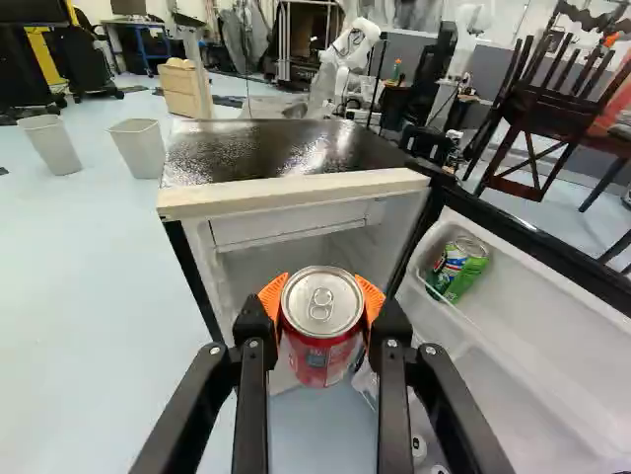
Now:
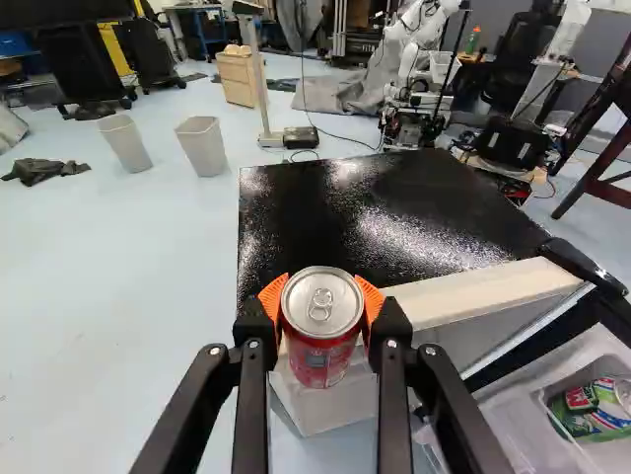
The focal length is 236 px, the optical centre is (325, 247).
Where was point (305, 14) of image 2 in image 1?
[251, 41]
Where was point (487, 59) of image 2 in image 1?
[406, 84]
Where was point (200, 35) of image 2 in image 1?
[141, 50]
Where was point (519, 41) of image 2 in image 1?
[429, 70]
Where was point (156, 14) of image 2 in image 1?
[92, 26]
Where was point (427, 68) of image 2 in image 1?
[359, 91]
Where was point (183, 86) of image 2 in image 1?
[121, 97]
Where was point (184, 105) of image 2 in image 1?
[122, 114]
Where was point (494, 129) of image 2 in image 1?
[410, 135]
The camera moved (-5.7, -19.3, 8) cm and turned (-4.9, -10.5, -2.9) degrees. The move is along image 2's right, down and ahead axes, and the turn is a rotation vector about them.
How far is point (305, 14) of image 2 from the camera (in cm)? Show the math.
In image 1: (251, 41)
Lens distortion: small
Corrected for the turn = (251, 41) rotated by (4.9, 10.5, 2.9) degrees = (304, 9)
Parallax in y = 9 - 14 = -5 px, too small to triangulate
Depth by eye ~ 567.0 cm
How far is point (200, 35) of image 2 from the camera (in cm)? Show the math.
In image 1: (141, 50)
Lens distortion: too large to triangulate
Depth by eye ~ 476.1 cm
